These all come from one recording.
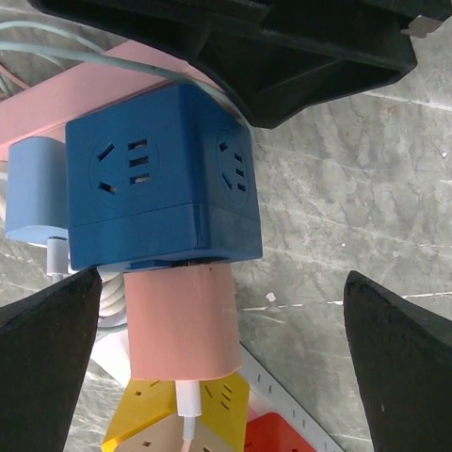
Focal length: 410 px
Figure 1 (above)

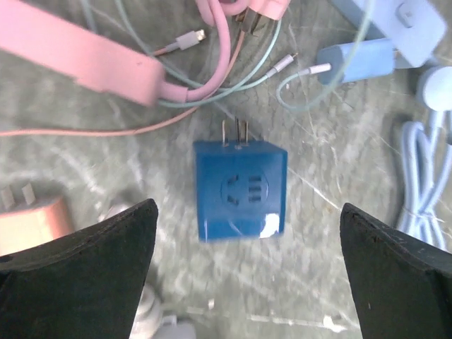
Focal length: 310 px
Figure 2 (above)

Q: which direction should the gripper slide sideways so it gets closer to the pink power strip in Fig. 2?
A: left
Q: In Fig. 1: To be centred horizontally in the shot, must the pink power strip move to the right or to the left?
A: right
